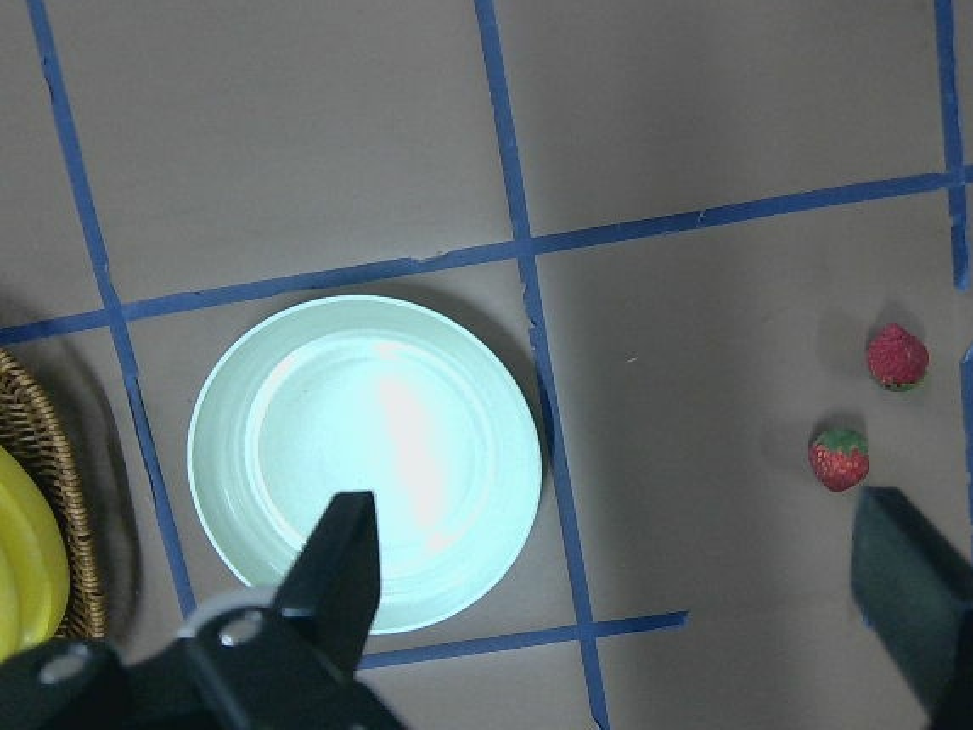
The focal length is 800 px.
Prompt: Would moving the gripper left in the camera's view bring it closer to the strawberry at (836, 454)?
Response: no

Prompt: Is the claim 'the strawberry at (836, 454) is not on the right side of the photo' correct?
Response: no

